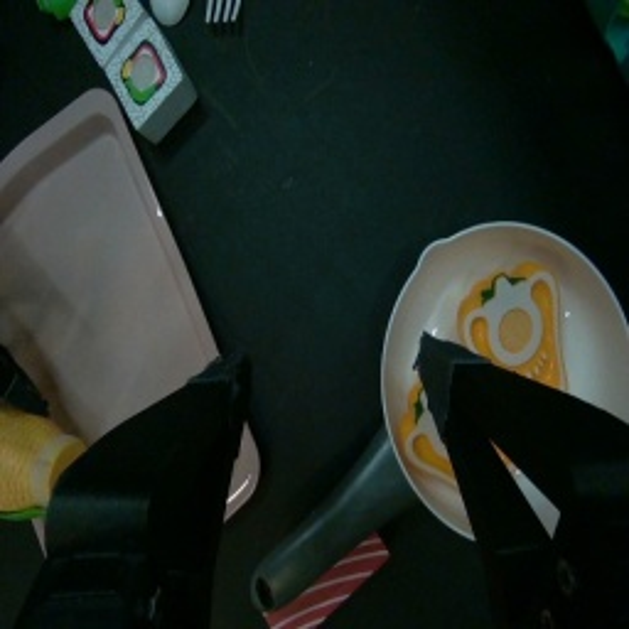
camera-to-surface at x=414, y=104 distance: 220 mm
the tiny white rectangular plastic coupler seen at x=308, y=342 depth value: not in frame
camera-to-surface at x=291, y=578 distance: 201 mm
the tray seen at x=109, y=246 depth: 252 mm
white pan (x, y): x=571, y=259
